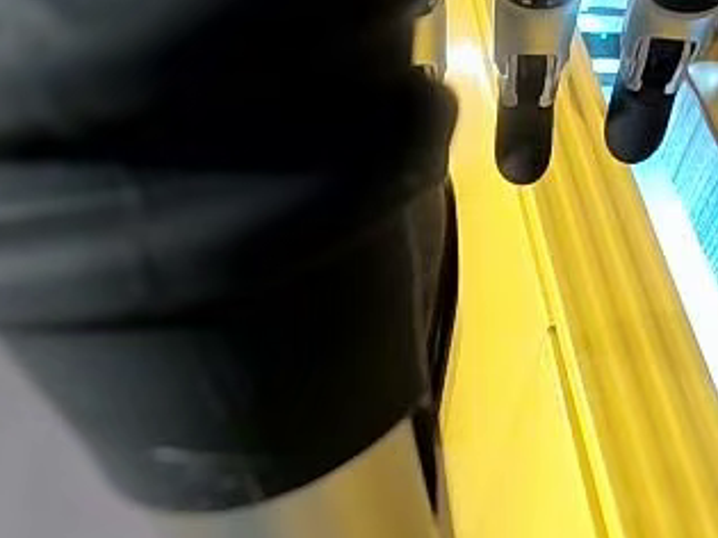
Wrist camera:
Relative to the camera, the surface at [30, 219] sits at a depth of three inches.
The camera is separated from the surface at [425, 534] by four inches.
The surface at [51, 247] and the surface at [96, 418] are one inch apart.
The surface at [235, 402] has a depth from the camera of three inches.
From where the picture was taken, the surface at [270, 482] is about three inches away.
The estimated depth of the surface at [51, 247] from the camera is three inches.
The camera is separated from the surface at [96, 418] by three inches.
